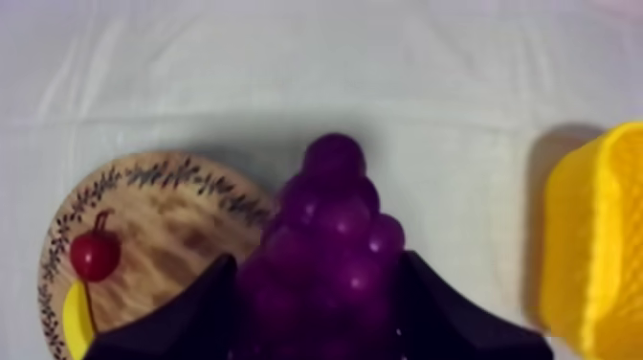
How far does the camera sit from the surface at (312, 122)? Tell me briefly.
330 millimeters from the camera.
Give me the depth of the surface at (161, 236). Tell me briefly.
Looks like 310 millimeters.
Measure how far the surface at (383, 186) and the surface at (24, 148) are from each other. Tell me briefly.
About 393 millimeters apart.
